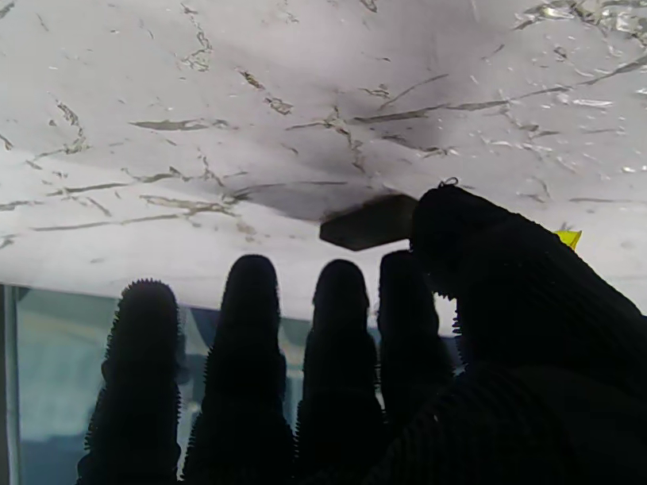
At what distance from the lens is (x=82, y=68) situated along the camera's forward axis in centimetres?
9.8

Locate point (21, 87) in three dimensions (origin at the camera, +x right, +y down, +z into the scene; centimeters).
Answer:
(-7.2, -3.7, 10.7)

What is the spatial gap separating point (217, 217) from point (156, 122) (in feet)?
0.21

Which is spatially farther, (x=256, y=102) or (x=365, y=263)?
(x=365, y=263)

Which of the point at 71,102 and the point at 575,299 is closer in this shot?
the point at 575,299

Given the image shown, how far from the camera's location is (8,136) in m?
0.13

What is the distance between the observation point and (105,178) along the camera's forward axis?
0.15m

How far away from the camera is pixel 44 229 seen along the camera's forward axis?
0.21m

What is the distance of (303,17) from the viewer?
3.08 inches

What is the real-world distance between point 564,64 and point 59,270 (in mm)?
305

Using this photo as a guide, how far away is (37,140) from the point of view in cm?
13.1

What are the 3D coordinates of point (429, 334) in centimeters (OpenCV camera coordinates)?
(3.0, 2.6, 12.2)

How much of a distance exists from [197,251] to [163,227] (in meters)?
0.03

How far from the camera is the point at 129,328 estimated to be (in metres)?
0.12

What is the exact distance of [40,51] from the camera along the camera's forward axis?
3.70 inches

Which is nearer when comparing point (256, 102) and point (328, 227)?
point (256, 102)

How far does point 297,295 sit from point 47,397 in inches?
13.46

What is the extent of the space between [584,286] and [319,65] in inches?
2.53

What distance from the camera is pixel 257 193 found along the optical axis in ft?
0.50

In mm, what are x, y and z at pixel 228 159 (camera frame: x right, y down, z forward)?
(-28, -25, 131)

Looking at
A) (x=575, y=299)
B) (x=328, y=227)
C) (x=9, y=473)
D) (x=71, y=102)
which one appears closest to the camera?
(x=575, y=299)

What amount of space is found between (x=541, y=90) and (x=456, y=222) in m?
0.04

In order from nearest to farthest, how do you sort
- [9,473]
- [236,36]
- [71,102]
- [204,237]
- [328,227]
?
[236,36] < [71,102] < [328,227] < [204,237] < [9,473]
